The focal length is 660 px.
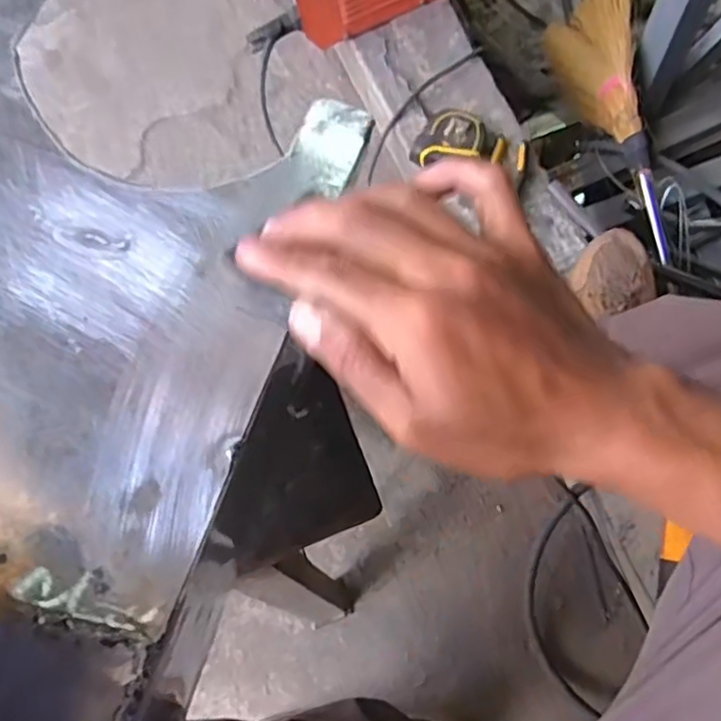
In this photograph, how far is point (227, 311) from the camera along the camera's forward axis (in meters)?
0.28

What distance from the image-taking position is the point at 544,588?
790 mm

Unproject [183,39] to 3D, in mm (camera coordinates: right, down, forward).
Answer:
(-259, -478, 1087)

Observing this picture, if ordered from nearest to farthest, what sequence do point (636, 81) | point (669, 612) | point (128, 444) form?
point (128, 444) < point (669, 612) < point (636, 81)

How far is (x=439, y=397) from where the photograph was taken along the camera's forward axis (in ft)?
0.77

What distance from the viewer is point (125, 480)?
25.8 centimetres

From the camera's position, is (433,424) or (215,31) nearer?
(433,424)

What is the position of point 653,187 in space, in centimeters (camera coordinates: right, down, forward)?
(41.2, -24.3, 89.8)

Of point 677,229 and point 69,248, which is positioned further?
point 677,229

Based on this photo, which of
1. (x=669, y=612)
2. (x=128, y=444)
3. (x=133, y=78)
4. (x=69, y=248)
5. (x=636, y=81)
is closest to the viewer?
(x=128, y=444)

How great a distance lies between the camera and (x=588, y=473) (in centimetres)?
24.0

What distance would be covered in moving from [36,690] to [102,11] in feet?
3.51

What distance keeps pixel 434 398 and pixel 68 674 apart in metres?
0.16

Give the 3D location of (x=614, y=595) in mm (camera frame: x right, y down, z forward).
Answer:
(315, 293, 759)

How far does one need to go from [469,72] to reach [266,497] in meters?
0.66

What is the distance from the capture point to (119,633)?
238 millimetres

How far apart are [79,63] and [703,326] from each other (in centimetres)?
97.8

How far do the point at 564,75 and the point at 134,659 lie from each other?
1.07 m

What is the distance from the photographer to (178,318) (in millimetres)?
283

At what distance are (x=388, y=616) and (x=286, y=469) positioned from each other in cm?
42.5

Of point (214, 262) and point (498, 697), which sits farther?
point (498, 697)

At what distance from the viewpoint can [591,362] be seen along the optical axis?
24.3 centimetres

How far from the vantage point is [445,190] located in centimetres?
28.5
